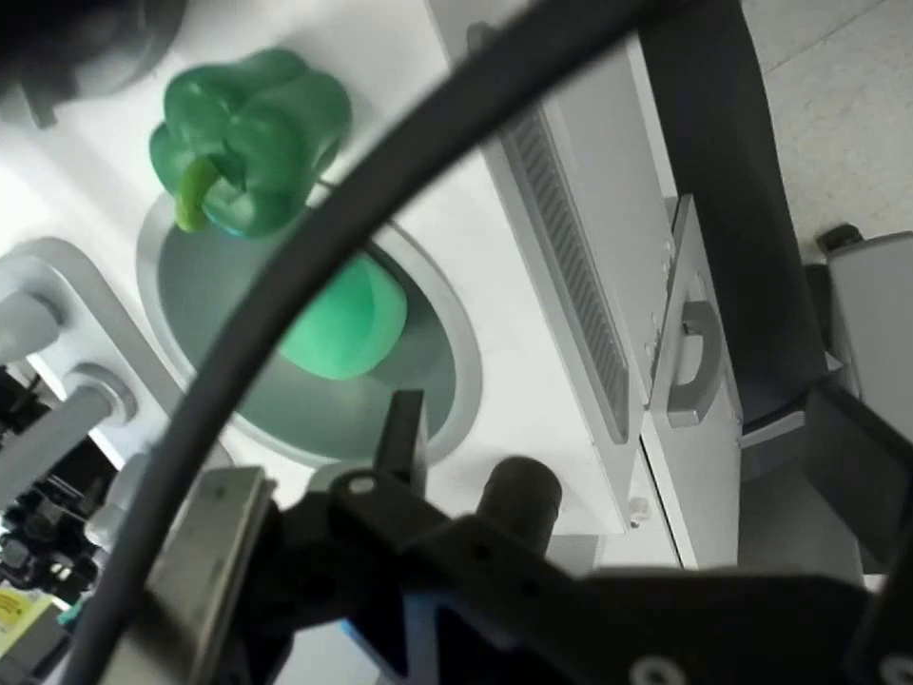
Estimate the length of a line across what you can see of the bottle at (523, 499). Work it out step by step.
Real size ≈ 3.4 cm
Opposite edges: (487, 482), (558, 517)
Size in pixels = sqrt((558 - 487)^2 + (517 - 482)^2) = 79 px
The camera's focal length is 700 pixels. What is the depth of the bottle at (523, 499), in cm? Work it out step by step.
Distance = focal length * real size / size in pixels = 700 * 3.4 / 79 = 30.1 cm
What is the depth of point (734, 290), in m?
0.665
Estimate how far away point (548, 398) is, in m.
0.281
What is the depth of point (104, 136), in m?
0.277
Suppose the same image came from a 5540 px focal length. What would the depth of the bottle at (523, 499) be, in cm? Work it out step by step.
Distance = focal length * real size / size in pixels = 5540 * 3.4 / 79 = 238.4 cm
